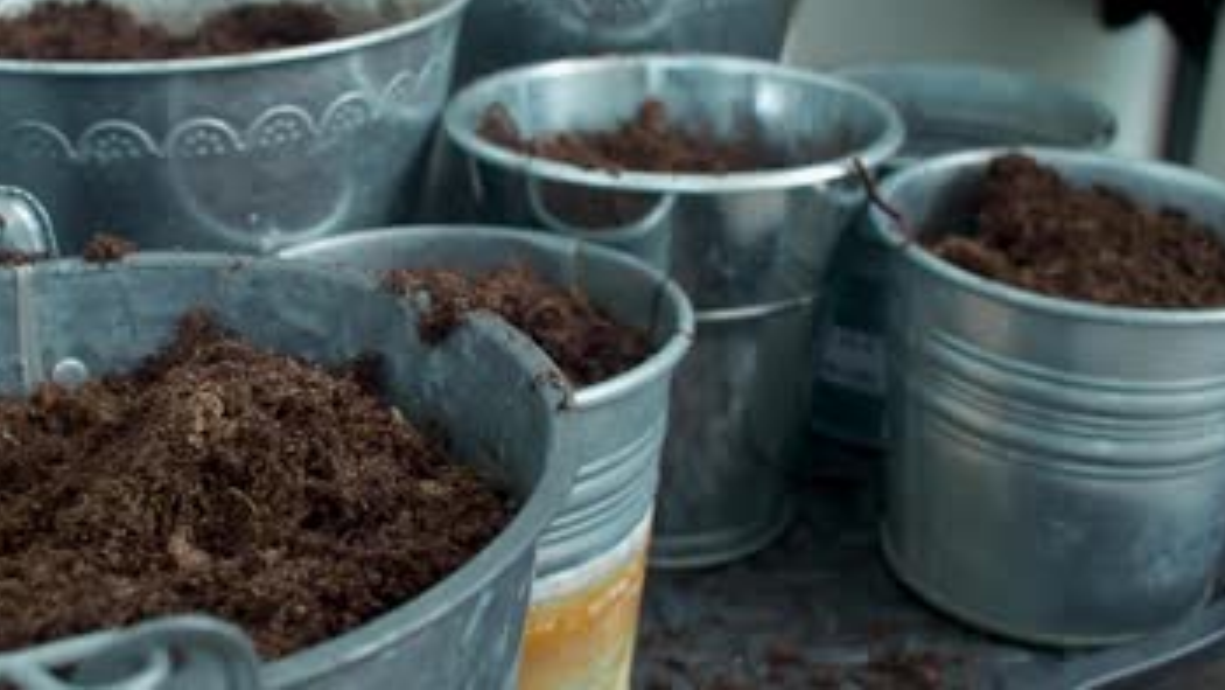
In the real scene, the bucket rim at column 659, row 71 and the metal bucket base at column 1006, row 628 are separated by 0.223 m, point to point.
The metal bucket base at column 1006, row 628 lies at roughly 0.858 m from the camera.
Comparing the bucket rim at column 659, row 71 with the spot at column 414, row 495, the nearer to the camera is the spot at column 414, row 495.
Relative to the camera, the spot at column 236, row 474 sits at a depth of 0.619 m.
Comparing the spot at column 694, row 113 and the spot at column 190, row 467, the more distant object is the spot at column 694, row 113.
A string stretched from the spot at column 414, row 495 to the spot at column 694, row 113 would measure 0.331 m.
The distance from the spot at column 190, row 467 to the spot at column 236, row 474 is 0.011 m.
